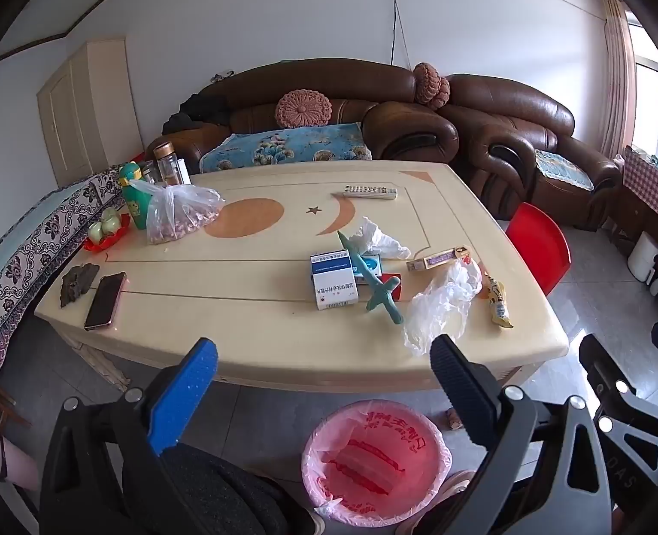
Q1. Is the long narrow box @ 437,259 in excess of 30 inches from the lens?
A1. No.

Q2. Distance of the pink liner @ 375,460 from the lens? Report lengths in inches. Digits only.
A2. 22.1

Q3. What's the range from the camera to the green bottle @ 134,193? Report lengths in inches. Digits only.
A3. 22.3

Q4. Give me the range from the camera to the green toy sword @ 371,277. Report lengths in inches. Digits only.
A4. 15.4

Q5. What depth does the camera see the yellow snack wrapper @ 501,300 at? Report lengths in inches. Digits only.
A5. 13.7

Q6. What's the camera's distance to the white tissue wad @ 377,238? Report lengths in inches. Digits only.
A6. 16.5

